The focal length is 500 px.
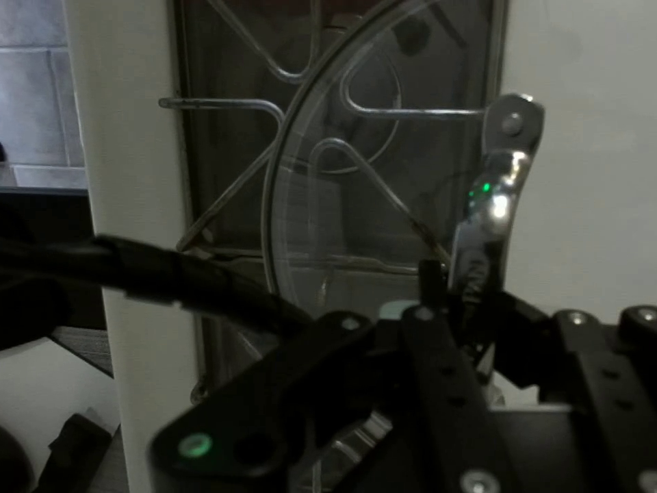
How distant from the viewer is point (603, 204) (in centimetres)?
31.8

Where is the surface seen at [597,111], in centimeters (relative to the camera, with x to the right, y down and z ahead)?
(16.7, -8.4, 30.4)

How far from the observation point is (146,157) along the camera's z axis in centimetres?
37.3

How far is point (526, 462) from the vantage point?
0.082 metres

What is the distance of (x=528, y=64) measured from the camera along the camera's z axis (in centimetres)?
30.4

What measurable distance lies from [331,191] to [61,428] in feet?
1.876

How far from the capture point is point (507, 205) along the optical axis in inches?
5.69

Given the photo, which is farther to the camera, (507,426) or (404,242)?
(404,242)

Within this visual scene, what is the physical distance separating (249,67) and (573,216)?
23.9 cm

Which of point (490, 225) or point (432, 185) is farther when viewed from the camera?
point (432, 185)

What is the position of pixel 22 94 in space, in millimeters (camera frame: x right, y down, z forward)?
(-828, -411, 1413)

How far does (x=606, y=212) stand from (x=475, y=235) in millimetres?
223

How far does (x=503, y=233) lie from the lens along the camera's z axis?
14.4cm

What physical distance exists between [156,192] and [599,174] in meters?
0.308

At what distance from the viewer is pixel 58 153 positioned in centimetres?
144.5

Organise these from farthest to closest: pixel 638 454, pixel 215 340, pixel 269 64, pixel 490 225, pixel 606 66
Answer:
pixel 215 340, pixel 269 64, pixel 606 66, pixel 490 225, pixel 638 454

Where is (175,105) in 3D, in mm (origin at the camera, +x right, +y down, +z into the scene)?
(-103, -96, 348)

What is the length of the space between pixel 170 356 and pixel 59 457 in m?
0.367

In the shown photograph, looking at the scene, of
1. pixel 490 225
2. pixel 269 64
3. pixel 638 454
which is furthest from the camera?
pixel 269 64

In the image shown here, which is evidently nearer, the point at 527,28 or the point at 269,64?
the point at 527,28

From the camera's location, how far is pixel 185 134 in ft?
1.201

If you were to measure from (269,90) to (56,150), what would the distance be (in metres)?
1.321

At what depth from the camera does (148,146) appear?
0.370 metres
